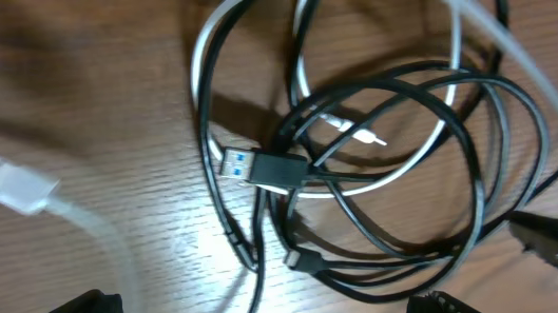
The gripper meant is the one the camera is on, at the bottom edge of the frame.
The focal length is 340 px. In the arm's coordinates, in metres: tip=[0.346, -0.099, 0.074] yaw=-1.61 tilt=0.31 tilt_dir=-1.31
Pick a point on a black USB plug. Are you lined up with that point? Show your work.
Black USB plug: at (279, 170)
Where the gripper would land: (219, 204)
Offset right in the image ≈ 0.023 m
Offset up in the image ≈ 0.022 m
Image right, in the arm's axes = (cos(yaw), sin(yaw)) = (cos(-1.61), sin(-1.61)) = (-0.039, -0.999)
Image up, in the arm's axes = (-sin(yaw), cos(yaw)) = (0.999, -0.039)
Move = offset right × image right + offset up × image up = 0.023 × (-0.039, -0.999) + 0.022 × (0.999, -0.039) = (0.021, -0.024) m
Goal = tip + move = (0.346, -0.099) + (0.021, -0.024) = (0.367, -0.123) m
Length of the move = √(0.021² + (-0.024)²) = 0.032 m
Lined up (within 0.02 m)? 0.032 ≥ 0.02, so no
